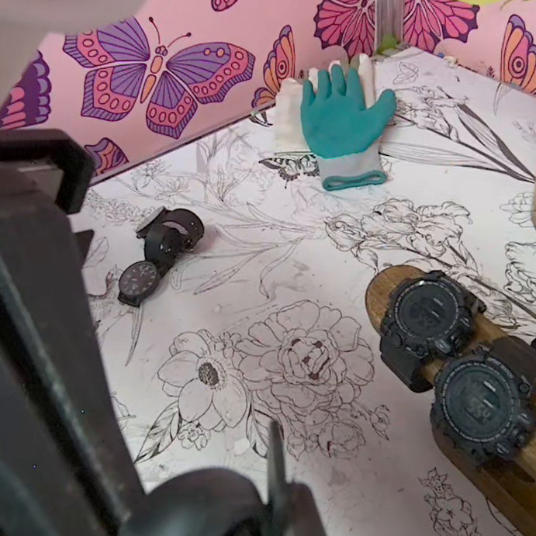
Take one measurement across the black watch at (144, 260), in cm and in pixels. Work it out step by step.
Real size: about 10.1 cm
Endpoints: (117, 291), (190, 210)
Size in pixels = sqrt((190 - 117)^2 + (291 - 210)^2) = 109 px
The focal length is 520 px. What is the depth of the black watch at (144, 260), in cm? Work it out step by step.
Distance = focal length * real size / size in pixels = 520 * 10.1 / 109 = 48.2 cm
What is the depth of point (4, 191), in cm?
10.6
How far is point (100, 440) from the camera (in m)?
0.09
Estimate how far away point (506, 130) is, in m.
0.62
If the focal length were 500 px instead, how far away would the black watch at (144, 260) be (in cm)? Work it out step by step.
Distance = focal length * real size / size in pixels = 500 * 10.1 / 109 = 46.3 cm
